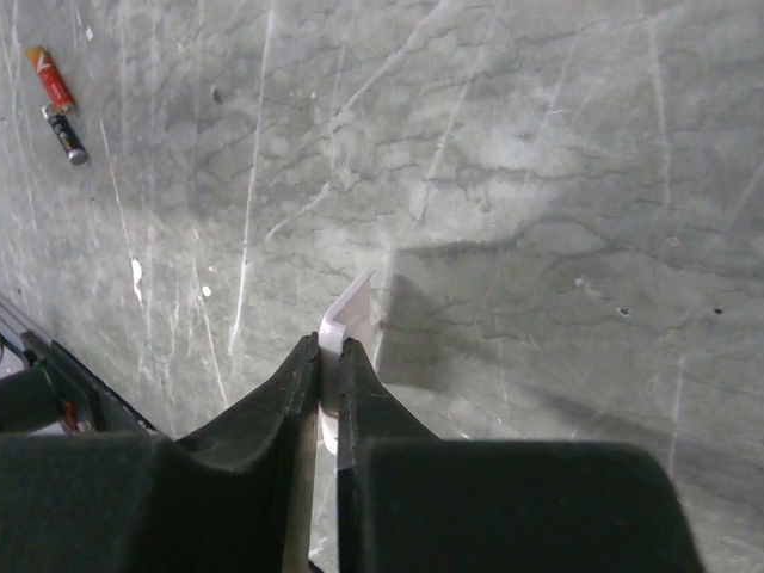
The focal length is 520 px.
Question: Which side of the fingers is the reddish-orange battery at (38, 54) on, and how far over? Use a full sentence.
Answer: For the fingers to line up with the reddish-orange battery at (38, 54), the hand should shift 176 millimeters to the left.

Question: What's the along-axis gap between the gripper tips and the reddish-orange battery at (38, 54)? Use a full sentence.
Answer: The reddish-orange battery at (38, 54) lies ahead of the gripper tips, along the gripper axis, by 210 millimeters.

